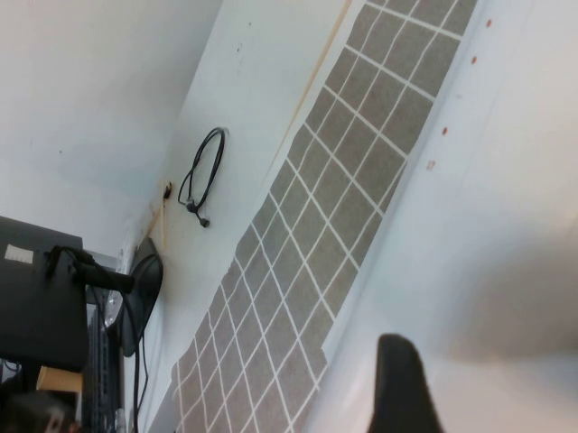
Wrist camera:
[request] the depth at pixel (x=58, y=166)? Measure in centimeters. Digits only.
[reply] 145.7
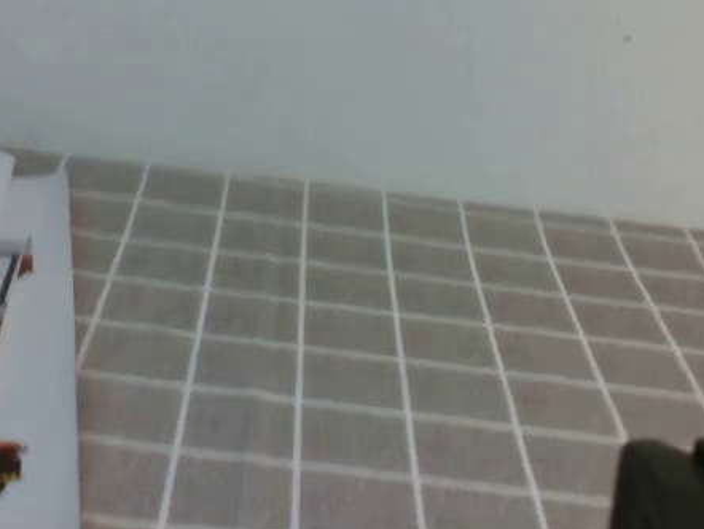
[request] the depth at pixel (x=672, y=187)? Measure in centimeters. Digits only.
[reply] 62.2
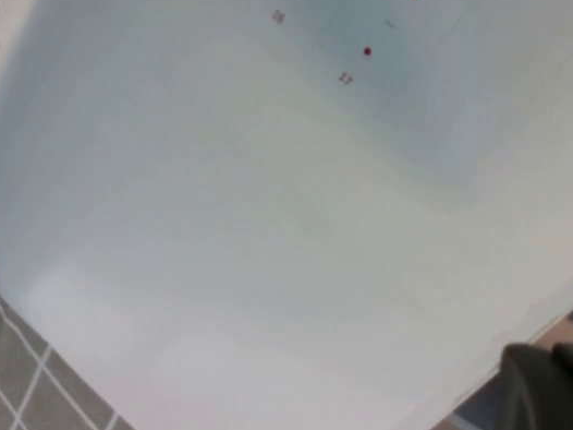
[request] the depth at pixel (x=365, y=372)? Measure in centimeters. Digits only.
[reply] 19.1
